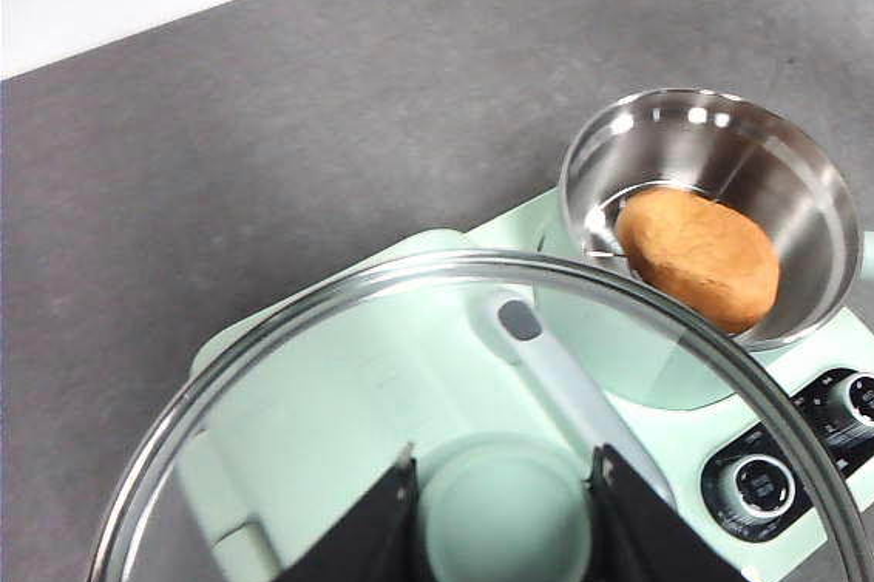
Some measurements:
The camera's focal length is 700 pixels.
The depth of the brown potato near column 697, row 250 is 346 mm.
